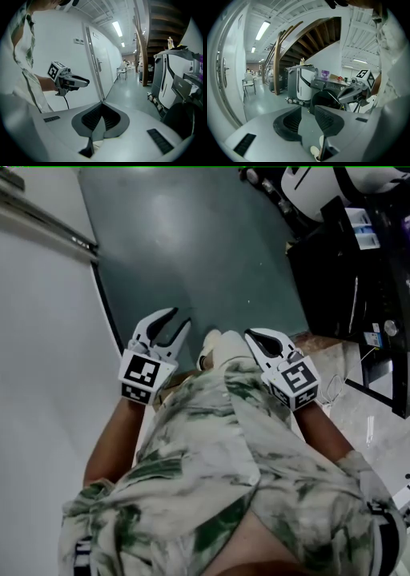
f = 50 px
The dark front-loading washing machine seen at column 326, row 94 lies at roughly 76 centimeters from the camera.
The purple cup seen at column 325, row 74 lies at roughly 94 centimeters from the camera.
The point at column 271, row 85 lies at roughly 173 centimeters from the camera.
The point at column 280, row 78 lies at roughly 196 centimeters from the camera.
The point at column 275, row 69 lies at roughly 146 centimeters from the camera.
The point at column 309, row 84 lies at roughly 113 centimeters from the camera.
